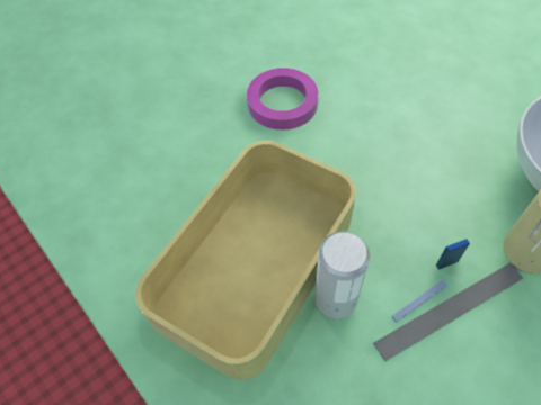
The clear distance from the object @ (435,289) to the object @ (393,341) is 0.3 inches.
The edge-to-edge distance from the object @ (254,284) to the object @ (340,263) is 0.2 inches.
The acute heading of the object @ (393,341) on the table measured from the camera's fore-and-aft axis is 66°.
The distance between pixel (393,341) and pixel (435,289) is 3.5 inches.
